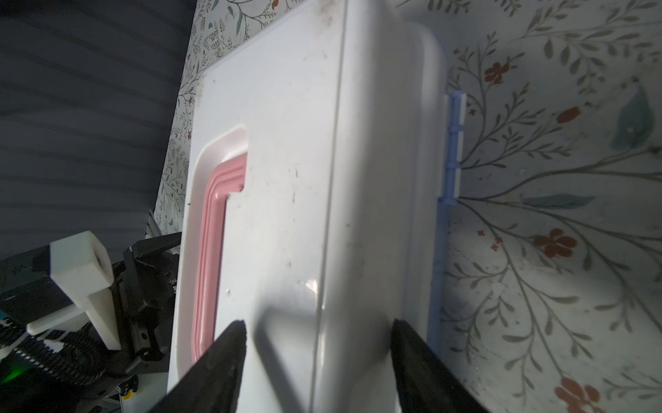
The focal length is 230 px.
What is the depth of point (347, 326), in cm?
7.4
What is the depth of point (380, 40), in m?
0.077
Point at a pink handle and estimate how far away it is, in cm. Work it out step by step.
Location: (228, 174)
Edge pixels: (192, 353), (230, 159)
Size in the image = √((230 - 192)² + (353 - 159)²) = 198 px
Physical size ≈ 11.7 cm
Distance = focal length · physical size / size in the image = 230 · 11.7 / 198 = 13.6 cm
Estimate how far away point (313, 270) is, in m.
0.076
